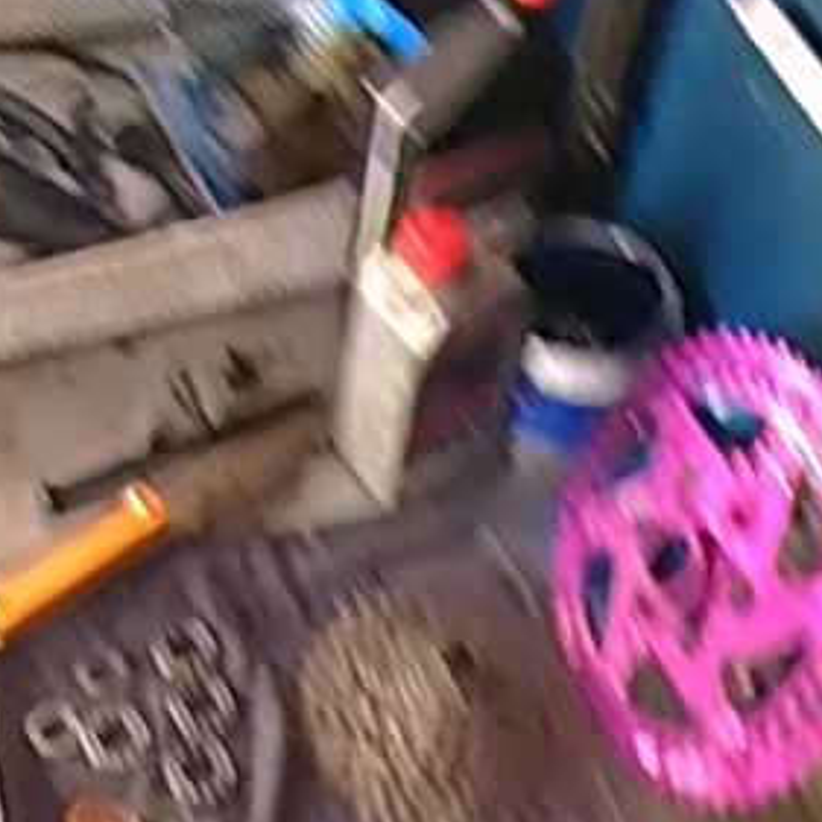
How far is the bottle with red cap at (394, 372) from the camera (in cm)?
83.9
